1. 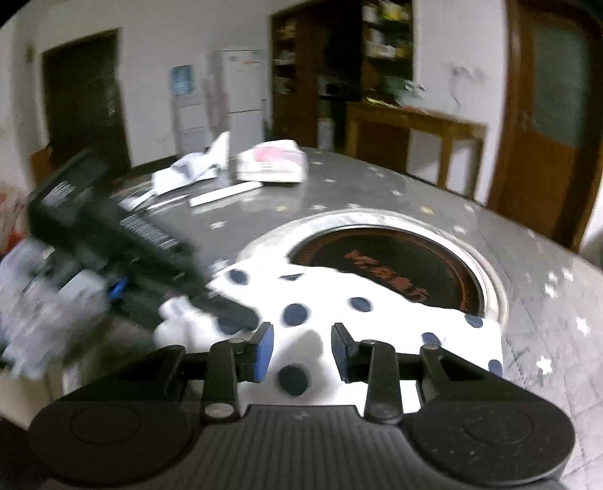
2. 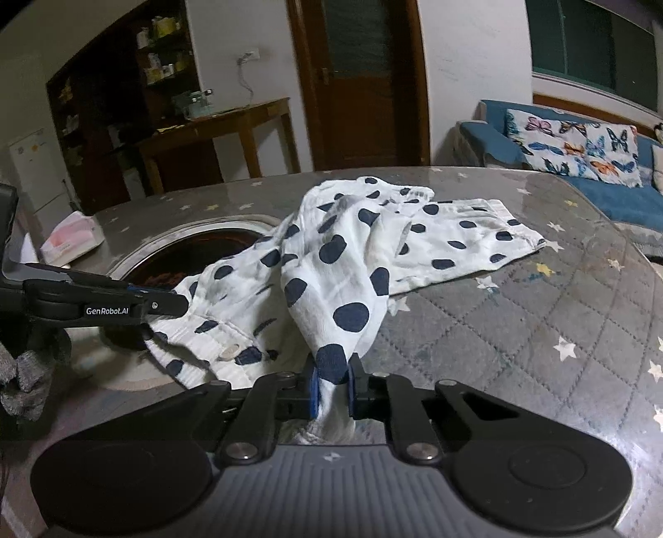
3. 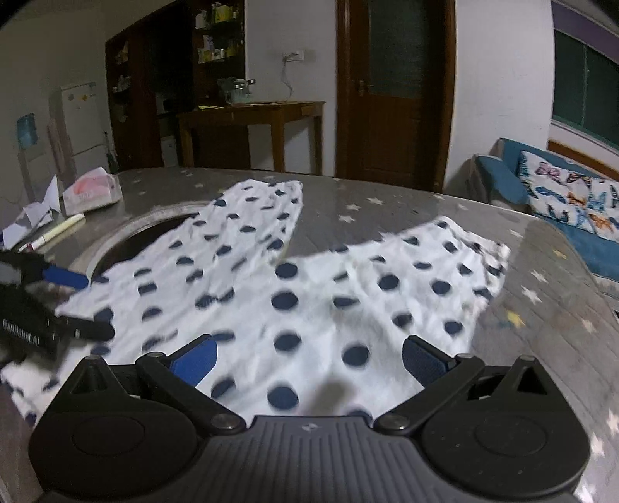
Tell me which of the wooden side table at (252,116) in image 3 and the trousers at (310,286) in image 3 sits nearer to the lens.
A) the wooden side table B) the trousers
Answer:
B
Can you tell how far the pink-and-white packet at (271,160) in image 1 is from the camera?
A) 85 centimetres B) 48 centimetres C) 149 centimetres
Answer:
B
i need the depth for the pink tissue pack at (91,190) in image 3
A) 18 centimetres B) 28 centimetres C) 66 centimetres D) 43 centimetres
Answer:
D
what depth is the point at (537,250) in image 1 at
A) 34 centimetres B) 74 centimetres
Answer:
A
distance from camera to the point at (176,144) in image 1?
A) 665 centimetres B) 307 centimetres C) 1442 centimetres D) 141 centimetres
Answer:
B
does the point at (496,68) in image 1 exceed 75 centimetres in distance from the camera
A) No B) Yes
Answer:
B
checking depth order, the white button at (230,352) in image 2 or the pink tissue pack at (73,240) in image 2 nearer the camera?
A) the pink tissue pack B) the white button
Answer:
B
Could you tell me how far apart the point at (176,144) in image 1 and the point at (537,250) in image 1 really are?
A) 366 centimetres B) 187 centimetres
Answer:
A
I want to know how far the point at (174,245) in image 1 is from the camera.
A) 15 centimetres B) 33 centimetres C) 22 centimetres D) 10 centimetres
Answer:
A
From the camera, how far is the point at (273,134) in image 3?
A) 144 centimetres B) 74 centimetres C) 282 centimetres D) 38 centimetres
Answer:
A
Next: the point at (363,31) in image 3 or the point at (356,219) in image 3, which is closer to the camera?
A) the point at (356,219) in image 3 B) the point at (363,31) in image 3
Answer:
A
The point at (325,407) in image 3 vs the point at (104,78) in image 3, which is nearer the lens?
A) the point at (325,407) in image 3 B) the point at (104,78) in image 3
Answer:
A
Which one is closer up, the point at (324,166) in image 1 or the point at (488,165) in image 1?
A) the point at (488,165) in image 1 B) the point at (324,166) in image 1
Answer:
B
